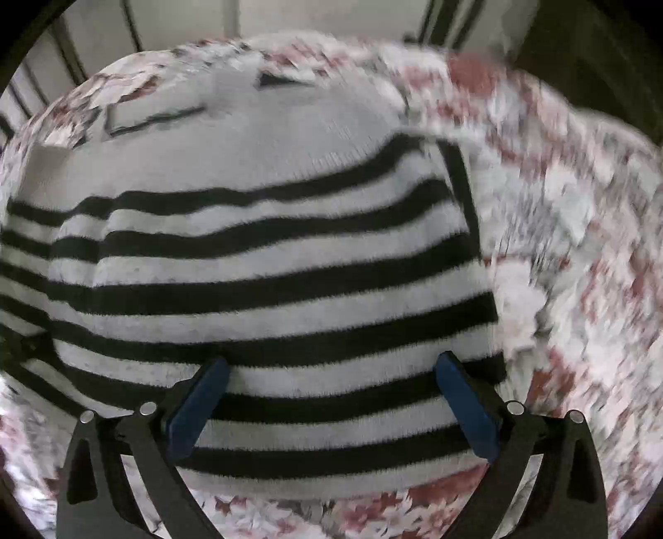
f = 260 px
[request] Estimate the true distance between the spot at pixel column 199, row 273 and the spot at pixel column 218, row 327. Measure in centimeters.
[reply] 3.0 cm
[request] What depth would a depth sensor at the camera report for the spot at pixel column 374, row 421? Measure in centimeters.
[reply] 10.4 cm
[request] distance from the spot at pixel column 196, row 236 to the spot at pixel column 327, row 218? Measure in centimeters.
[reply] 7.1 cm
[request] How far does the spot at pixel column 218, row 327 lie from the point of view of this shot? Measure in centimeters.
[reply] 11.0 cm
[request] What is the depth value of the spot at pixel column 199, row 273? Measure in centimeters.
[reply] 11.6 cm
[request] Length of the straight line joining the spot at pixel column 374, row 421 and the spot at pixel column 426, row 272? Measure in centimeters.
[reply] 7.5 cm
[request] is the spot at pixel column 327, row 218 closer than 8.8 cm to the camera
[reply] No
